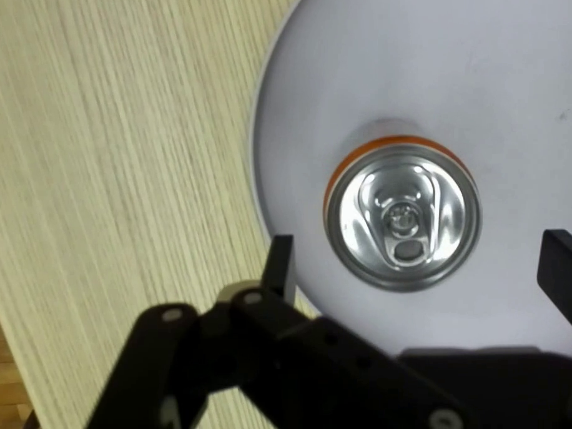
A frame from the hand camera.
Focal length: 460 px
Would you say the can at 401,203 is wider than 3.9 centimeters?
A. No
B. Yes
B

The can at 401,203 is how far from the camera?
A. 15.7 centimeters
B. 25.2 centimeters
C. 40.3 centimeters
A

